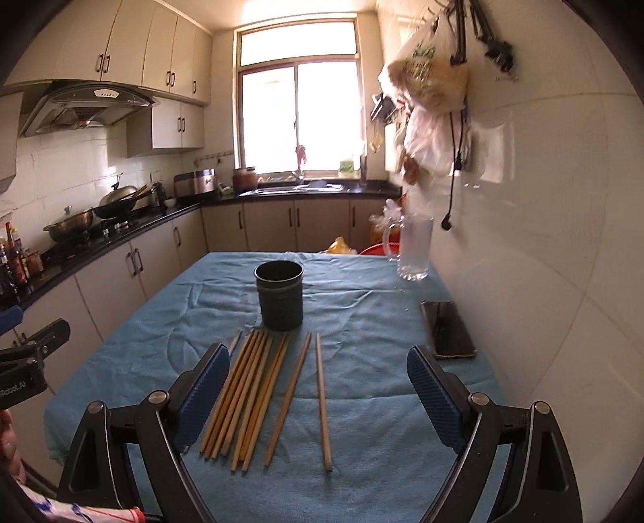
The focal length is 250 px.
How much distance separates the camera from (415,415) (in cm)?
25.2

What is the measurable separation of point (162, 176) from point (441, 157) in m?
2.193

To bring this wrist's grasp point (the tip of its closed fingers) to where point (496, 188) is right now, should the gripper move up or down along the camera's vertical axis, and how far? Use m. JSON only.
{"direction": "up", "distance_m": 0.248}

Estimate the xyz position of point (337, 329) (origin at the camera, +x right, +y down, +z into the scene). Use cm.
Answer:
(3.5, 8.8, 42.2)

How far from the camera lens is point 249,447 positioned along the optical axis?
0.714 ft

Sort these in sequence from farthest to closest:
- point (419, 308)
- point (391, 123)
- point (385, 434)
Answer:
point (391, 123) > point (419, 308) > point (385, 434)

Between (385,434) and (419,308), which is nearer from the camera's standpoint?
(385,434)

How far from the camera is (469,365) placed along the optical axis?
313 mm

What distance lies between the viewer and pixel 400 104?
0.778m

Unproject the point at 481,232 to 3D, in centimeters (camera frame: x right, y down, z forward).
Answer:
(42.7, -12.0, 53.4)

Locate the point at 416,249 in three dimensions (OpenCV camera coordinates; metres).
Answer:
(0.237, -0.070, 0.558)

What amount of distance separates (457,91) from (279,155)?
6.185 feet

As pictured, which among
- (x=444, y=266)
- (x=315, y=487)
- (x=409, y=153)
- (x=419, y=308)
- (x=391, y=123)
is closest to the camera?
(x=315, y=487)

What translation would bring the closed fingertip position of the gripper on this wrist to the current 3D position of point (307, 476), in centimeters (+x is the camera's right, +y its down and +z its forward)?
(-1.1, 16.6, 6.4)

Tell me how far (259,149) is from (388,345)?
7.286ft

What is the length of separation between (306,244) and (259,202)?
1.434 ft

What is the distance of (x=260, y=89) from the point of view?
176.9 centimetres

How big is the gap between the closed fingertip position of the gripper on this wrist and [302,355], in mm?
248

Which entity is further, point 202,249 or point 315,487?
point 202,249

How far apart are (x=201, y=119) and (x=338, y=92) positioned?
1.283m

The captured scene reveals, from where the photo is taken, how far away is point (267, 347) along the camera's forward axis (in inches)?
14.82

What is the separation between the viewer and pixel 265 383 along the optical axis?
310 mm

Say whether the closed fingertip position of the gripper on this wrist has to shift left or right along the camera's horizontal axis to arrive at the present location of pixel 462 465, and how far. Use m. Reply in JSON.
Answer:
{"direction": "right", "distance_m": 0.037}

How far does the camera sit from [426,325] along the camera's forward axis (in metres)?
0.411

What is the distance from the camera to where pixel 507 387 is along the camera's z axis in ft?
1.199

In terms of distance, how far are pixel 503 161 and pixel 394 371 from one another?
50.2 centimetres

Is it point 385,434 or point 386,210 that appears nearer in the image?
point 385,434
